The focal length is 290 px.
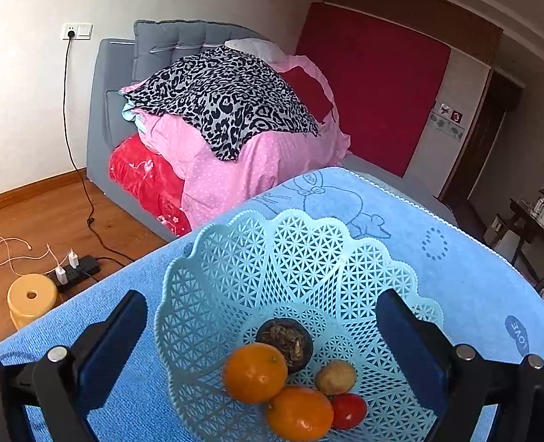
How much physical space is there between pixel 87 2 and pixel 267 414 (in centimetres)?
172.9

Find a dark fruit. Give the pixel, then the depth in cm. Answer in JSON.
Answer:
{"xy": [285, 343], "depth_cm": 17.4}

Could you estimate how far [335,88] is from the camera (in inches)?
123.82

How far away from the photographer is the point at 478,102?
2663mm

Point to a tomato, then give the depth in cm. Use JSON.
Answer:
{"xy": [350, 410], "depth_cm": 15.0}

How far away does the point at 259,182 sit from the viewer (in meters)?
1.03

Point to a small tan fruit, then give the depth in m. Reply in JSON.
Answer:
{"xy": [336, 377], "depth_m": 0.165}

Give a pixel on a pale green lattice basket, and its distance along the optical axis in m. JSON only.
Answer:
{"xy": [289, 252], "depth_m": 0.244}

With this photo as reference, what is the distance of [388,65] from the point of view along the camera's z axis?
281.0cm

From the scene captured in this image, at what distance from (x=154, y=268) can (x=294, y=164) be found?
3.373ft

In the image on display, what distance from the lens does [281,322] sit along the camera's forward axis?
18.9cm

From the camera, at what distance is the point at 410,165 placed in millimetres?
3249

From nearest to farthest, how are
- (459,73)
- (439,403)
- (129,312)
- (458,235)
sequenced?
(439,403) < (129,312) < (458,235) < (459,73)

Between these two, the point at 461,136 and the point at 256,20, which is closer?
the point at 256,20

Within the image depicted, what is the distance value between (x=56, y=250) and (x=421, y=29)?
160.39 inches

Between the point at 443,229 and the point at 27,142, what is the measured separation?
174.6 cm

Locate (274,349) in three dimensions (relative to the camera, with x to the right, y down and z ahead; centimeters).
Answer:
(0.2, 7.2, 15.0)

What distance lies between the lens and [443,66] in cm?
253.3

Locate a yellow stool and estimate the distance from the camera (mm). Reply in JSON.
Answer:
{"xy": [30, 297], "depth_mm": 695}

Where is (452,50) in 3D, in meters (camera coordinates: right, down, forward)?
(2.234, -2.037, 2.510)

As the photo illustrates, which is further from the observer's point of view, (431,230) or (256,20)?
(256,20)

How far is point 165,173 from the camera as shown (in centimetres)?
120.8
